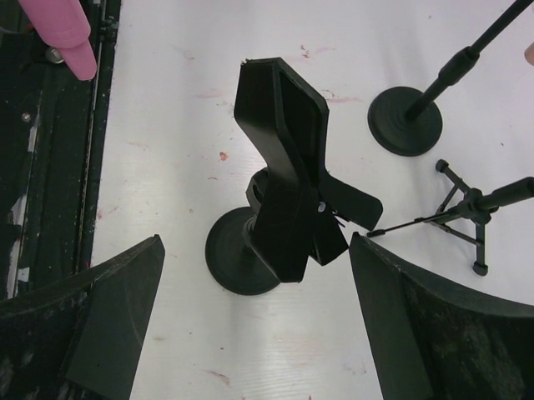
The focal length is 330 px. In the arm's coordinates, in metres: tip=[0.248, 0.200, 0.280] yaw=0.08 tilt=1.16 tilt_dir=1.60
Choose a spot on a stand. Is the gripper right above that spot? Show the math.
Stand: at (477, 207)
Where the gripper would land: (239, 278)
Offset right in the picture ≈ 0.252 m
Offset up in the picture ≈ 0.068 m
Picture right, in the arm's axes = (cos(yaw), sin(yaw)) = (cos(0.08), sin(0.08)) = (0.997, 0.080)
Picture up, in the arm's axes = (-sin(yaw), cos(yaw)) = (-0.080, 0.997)
Move = offset right × picture right + offset up × picture up = 0.252 × (0.997, 0.080) + 0.068 × (-0.080, 0.997) = (0.246, 0.088) m
New position = tip + move = (0.248, 0.200) + (0.246, 0.088) = (0.494, 0.288) m
Distance to move = √(0.246² + 0.088²) = 0.261 m
Lined up (within 0.02 m)? 0.261 ≥ 0.02, so no
